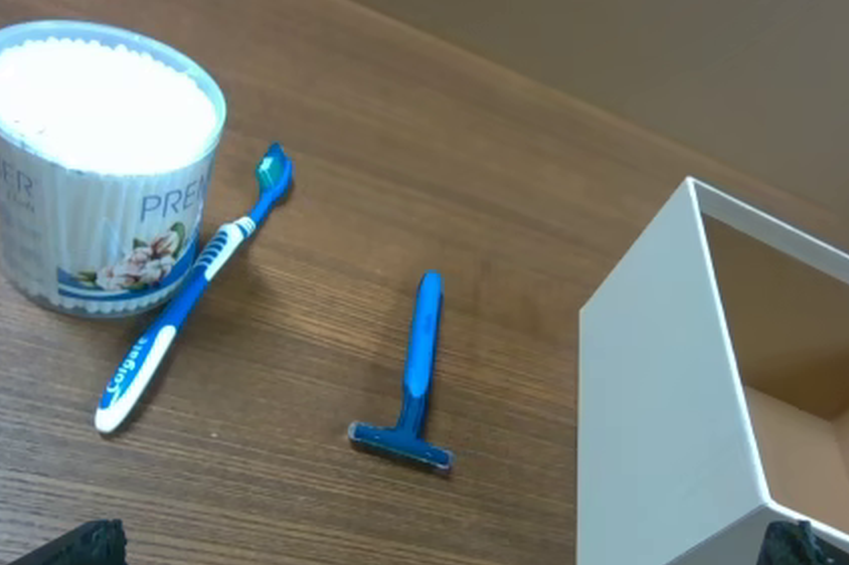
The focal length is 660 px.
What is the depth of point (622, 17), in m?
0.547
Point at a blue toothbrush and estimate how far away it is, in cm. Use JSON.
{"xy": [137, 368], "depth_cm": 24.1}
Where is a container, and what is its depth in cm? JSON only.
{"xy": [85, 220], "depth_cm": 22.0}
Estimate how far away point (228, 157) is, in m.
0.354
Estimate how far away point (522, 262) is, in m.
0.397
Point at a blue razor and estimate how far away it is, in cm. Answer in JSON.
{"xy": [397, 443], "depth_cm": 26.6}
